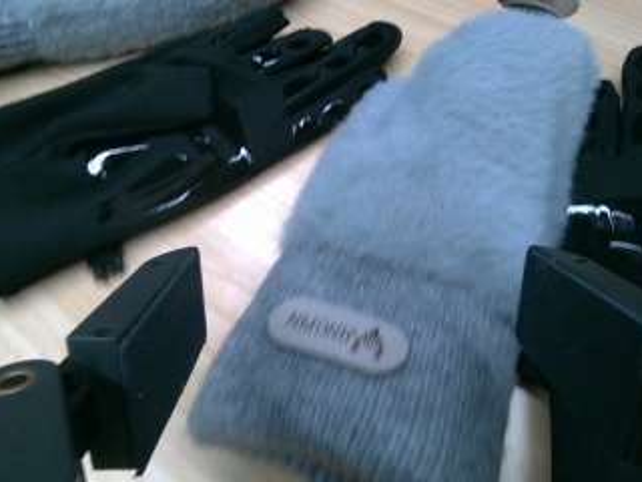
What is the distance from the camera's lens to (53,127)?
189 mm

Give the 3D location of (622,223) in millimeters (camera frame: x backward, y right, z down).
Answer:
(-162, 113, -6)

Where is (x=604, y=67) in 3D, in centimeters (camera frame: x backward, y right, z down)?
(-23.2, 15.3, -9.3)

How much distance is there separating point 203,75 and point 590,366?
0.639 feet

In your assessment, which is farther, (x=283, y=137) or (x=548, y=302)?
(x=283, y=137)

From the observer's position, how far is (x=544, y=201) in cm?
14.1

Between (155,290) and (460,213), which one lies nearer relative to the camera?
(155,290)

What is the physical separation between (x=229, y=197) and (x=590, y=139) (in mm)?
155

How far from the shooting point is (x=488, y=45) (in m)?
0.170

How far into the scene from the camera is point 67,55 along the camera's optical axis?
23.1 centimetres

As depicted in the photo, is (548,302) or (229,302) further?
(229,302)

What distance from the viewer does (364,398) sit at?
0.107 meters

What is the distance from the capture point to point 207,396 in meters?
0.116

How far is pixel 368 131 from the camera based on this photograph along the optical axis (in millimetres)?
164

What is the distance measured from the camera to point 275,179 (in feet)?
0.631

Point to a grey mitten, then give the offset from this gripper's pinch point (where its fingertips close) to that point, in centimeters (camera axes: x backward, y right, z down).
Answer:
(430, 231), offset (-2.0, 2.4, -0.9)

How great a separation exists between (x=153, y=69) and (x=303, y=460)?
0.620 feet

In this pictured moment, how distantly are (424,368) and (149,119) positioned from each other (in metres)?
0.159
